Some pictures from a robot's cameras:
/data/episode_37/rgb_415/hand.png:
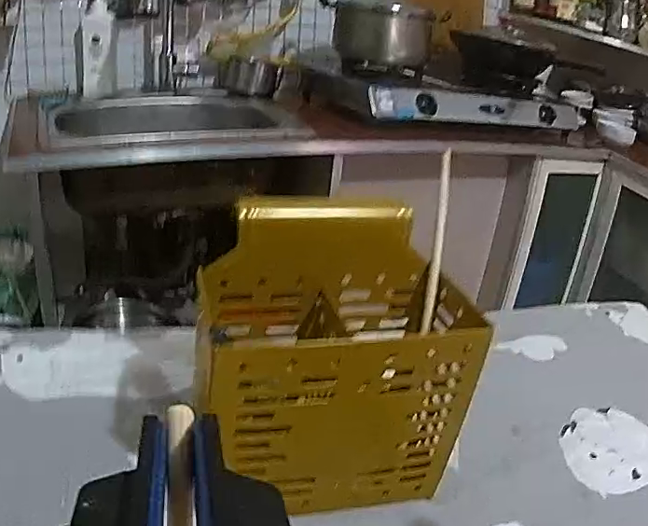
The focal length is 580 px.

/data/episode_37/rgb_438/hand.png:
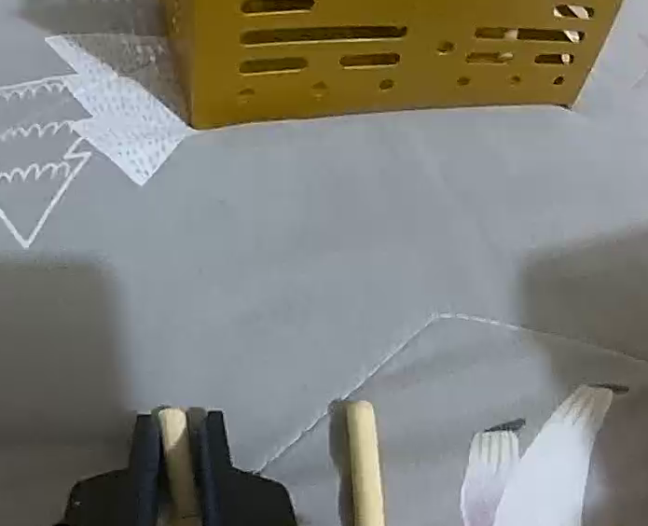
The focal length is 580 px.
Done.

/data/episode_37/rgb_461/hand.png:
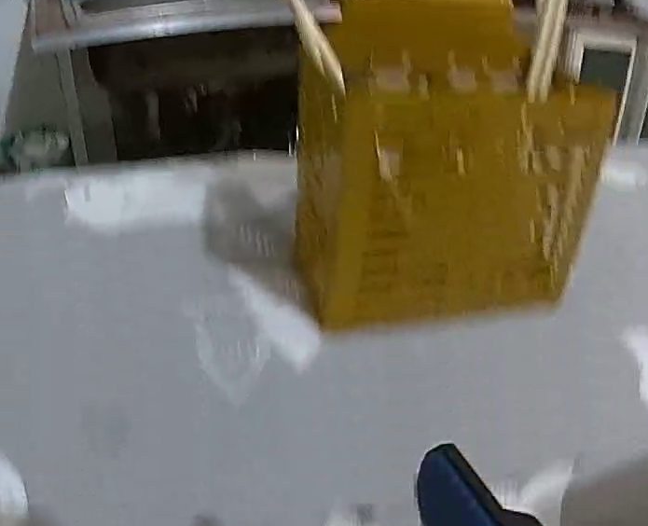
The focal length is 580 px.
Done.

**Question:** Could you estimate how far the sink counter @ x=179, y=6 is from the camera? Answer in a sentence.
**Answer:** The estimated depth of the sink counter @ x=179, y=6 from the camera is 90.2cm.

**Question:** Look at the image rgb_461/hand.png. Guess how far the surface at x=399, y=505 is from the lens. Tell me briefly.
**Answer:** The surface at x=399, y=505 sits 21.6cm from the camera.

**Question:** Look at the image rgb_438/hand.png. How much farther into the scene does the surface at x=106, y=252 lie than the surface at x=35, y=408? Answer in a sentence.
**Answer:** The difference in camera distance, the surface at x=106, y=252 minus the surface at x=35, y=408, is 2.3cm.

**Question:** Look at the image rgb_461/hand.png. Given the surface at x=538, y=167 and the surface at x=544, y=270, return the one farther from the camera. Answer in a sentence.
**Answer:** Of the surface at x=538, y=167 and the surface at x=544, y=270, the more distant from the viewpoint is the surface at x=544, y=270.

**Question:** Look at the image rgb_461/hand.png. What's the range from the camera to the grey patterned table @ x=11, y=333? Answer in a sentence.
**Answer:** The distance from the camera to the grey patterned table @ x=11, y=333 is 26.5cm.

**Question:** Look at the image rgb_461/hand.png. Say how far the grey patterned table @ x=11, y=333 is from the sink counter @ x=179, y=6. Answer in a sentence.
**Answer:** Measured point to point, the grey patterned table @ x=11, y=333 and the sink counter @ x=179, y=6 are 80.1cm apart.

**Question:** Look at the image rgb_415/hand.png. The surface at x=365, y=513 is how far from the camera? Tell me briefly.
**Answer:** The camera is separated from the surface at x=365, y=513 by 33.2cm.

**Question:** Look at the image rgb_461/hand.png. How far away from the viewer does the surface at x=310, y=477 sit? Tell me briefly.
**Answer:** The surface at x=310, y=477 appears at a camera distance of 22.3cm.

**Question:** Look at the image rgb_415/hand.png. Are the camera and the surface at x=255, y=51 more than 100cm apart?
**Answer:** yes

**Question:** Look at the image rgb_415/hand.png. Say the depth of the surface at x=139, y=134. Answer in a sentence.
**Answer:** Along the camera's viewing axis, the surface at x=139, y=134 is 98.1cm out.

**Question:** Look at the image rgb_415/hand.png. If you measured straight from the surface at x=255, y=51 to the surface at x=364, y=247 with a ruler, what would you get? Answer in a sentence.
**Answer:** The estimated distance from the surface at x=364, y=247 to the surface at x=255, y=51 is 127.7cm.

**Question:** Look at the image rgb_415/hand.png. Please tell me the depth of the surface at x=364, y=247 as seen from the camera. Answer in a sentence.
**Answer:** Along the camera's viewing axis, the surface at x=364, y=247 is 34.0cm out.

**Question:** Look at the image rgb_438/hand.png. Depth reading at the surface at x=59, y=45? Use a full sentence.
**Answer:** The distance between the camera and the surface at x=59, y=45 comes out to 17.5cm.

